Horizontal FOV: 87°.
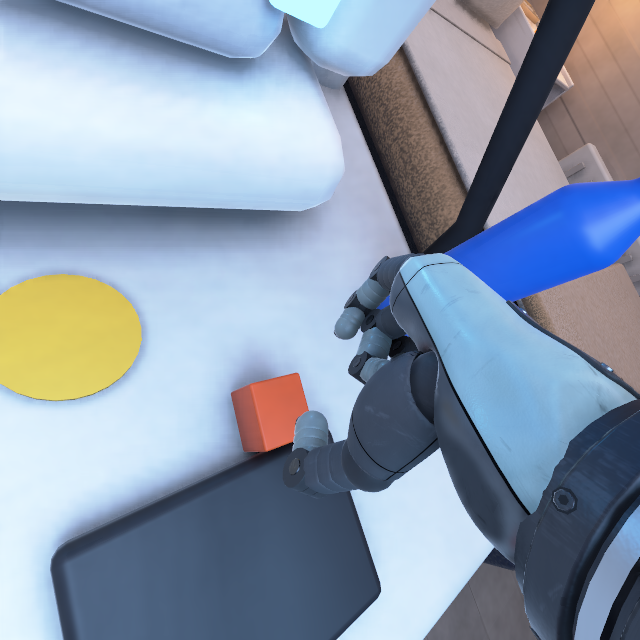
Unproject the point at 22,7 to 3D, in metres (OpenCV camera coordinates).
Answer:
(-0.139, -0.146, 0.156)

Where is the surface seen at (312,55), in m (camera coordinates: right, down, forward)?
(-0.006, -0.204, 0.257)

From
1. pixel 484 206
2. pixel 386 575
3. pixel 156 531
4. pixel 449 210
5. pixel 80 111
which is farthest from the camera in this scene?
pixel 449 210

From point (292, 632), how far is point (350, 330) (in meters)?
0.189

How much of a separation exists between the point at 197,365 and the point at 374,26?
0.274 metres

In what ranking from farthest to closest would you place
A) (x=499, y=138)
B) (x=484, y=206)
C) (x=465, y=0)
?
(x=465, y=0)
(x=484, y=206)
(x=499, y=138)

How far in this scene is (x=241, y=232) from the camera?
12.02 inches

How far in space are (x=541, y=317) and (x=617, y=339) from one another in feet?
1.902

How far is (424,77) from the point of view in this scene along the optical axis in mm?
1205

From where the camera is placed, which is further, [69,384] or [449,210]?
[449,210]

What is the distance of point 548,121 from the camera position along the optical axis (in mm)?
2387

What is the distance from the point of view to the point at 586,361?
0.075 m

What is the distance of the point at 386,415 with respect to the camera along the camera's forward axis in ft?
0.327

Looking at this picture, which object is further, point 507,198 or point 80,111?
point 507,198

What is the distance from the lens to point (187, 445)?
226mm

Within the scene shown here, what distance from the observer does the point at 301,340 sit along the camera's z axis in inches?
11.95

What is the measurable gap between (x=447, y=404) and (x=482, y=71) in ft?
7.027

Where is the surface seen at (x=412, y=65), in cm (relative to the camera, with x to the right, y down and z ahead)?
(33.8, -93.1, 122.0)

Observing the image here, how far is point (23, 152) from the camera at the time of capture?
0.512 feet

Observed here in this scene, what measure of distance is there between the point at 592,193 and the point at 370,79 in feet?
4.518

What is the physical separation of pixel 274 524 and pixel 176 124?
252 millimetres

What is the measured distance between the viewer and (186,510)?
195 millimetres

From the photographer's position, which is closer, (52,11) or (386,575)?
(52,11)
